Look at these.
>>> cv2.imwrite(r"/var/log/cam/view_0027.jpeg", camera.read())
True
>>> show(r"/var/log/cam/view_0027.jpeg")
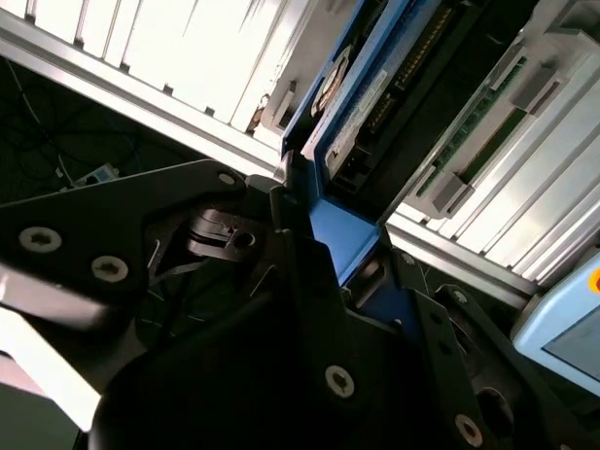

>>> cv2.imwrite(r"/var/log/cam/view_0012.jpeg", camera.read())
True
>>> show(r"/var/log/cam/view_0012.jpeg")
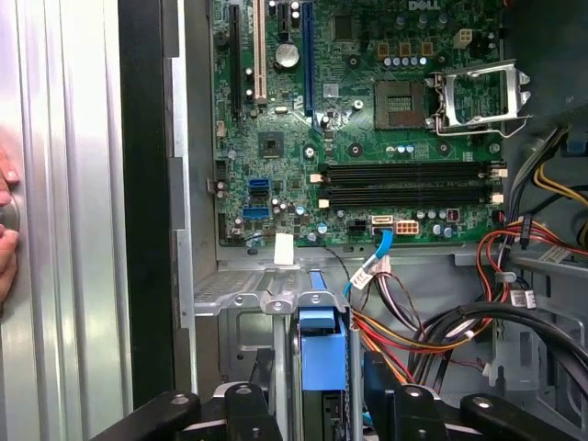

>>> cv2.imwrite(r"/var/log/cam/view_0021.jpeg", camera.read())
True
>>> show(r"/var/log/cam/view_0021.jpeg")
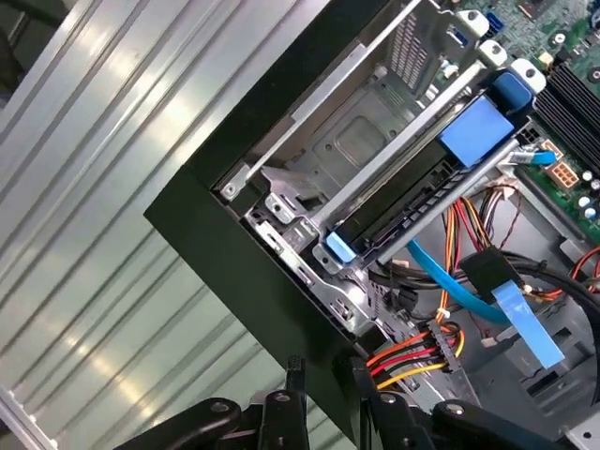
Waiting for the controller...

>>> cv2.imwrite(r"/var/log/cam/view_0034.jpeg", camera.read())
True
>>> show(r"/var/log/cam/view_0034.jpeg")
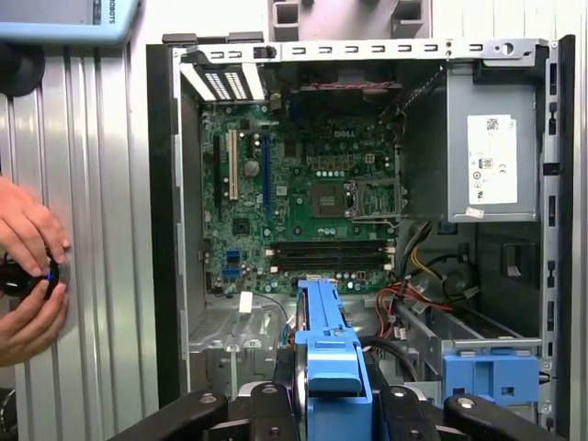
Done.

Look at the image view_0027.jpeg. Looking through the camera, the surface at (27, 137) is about 1190 mm away.
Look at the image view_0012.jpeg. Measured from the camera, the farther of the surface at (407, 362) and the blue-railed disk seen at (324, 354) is the surface at (407, 362).
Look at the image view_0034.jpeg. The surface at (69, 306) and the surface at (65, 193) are 152 mm apart.
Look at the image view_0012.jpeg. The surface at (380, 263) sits 310 mm from the camera.
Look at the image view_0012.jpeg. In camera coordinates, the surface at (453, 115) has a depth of 303 mm.
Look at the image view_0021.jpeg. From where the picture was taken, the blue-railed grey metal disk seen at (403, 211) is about 184 mm away.
